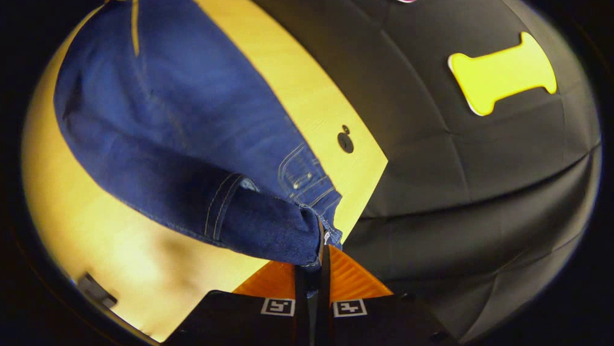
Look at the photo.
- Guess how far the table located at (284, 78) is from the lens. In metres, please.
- about 0.382 metres
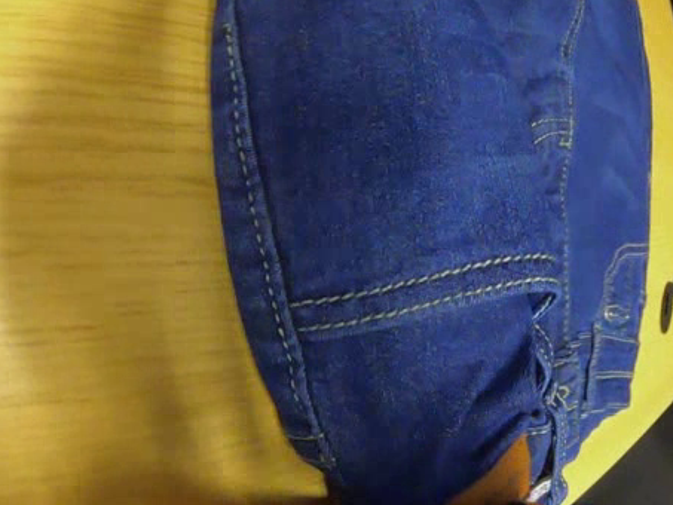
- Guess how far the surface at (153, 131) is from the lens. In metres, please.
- about 0.097 metres
